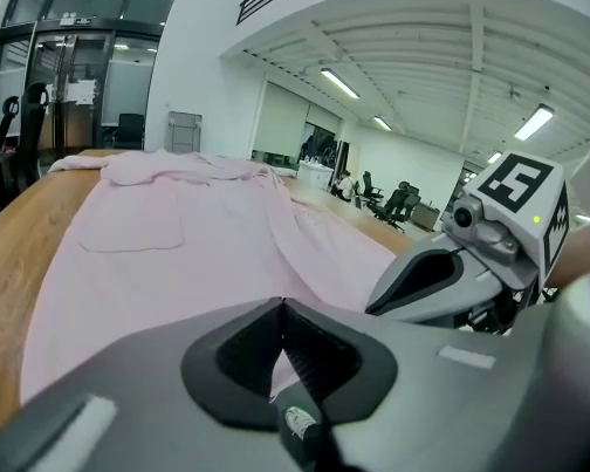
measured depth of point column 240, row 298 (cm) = 18.2
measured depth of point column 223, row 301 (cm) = 17.1
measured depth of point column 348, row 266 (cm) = 29.6
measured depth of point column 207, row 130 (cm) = 296.5
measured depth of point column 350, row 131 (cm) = 574.9
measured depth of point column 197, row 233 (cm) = 24.8
